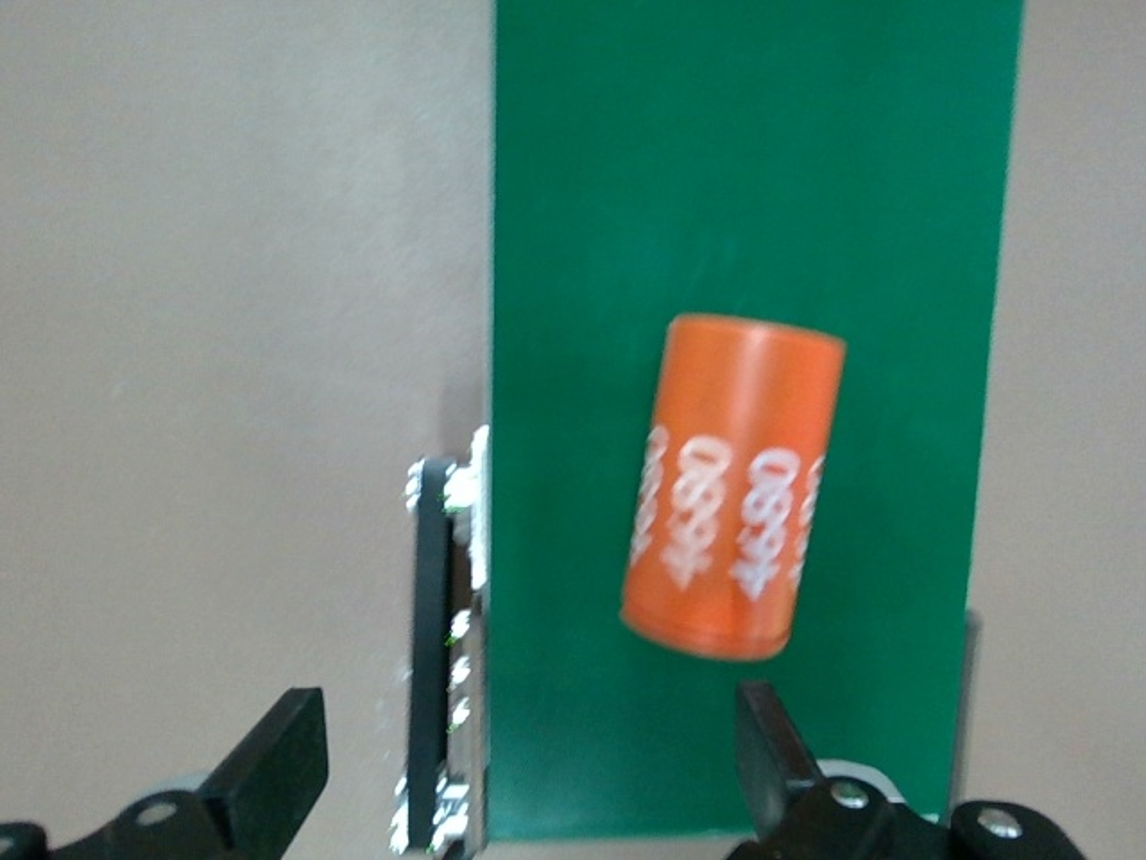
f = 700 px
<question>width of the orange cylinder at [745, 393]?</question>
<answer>0.046 m.</answer>
